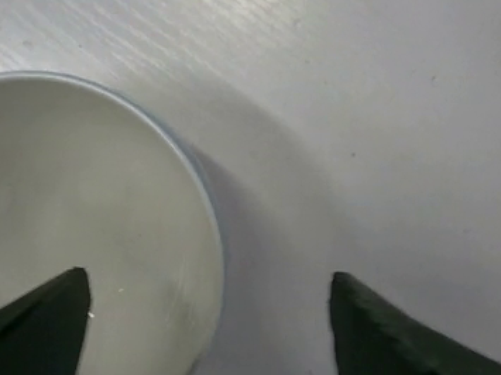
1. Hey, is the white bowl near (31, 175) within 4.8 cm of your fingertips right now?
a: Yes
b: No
b
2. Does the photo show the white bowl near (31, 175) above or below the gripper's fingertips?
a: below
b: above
b
